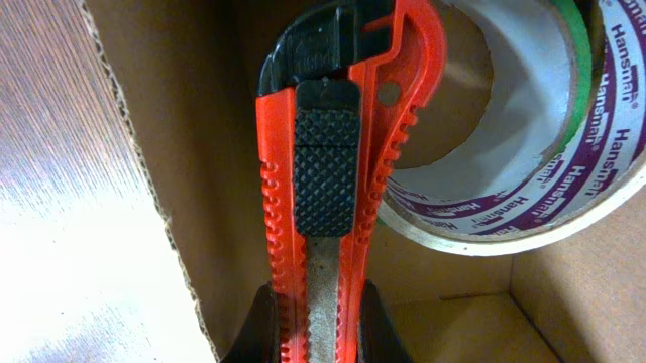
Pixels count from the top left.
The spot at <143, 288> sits 202 millimetres from the camera.
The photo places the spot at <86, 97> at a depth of 155 millimetres.
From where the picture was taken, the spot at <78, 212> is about 180 millimetres away.
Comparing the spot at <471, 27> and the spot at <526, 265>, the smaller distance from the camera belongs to the spot at <471, 27>.
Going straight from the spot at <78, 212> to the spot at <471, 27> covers 221 millimetres.
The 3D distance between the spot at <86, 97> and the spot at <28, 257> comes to 111 millimetres.
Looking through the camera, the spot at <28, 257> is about 192 millimetres away.
